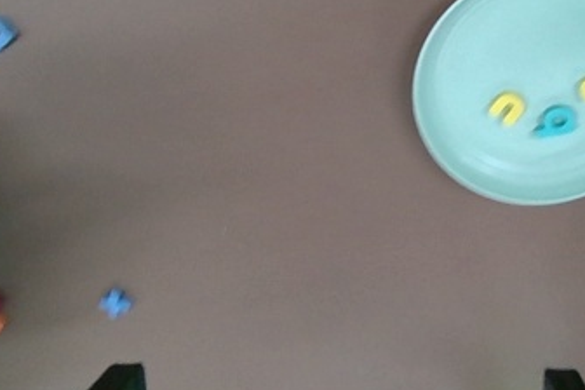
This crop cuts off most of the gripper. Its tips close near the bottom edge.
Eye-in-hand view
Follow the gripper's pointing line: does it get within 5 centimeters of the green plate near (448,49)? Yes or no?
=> no
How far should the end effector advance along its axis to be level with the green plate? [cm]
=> 37.0 centimeters
